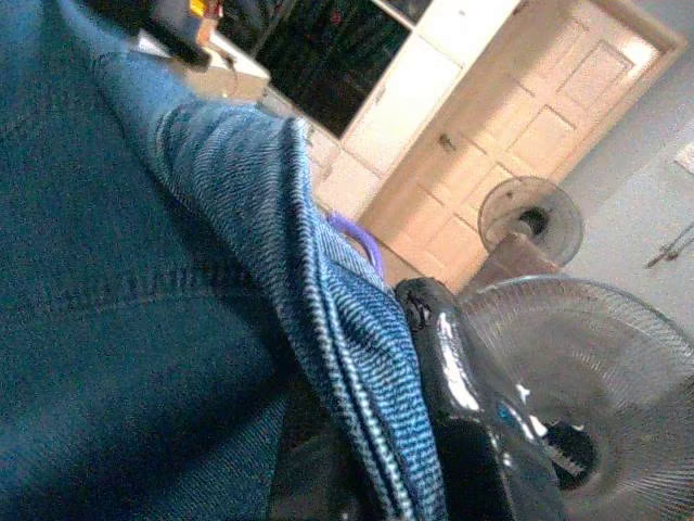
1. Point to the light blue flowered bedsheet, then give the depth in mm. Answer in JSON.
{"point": null, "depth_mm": null}
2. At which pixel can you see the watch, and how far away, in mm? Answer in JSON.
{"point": null, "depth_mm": null}
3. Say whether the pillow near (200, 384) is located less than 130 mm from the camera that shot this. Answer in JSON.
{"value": null}
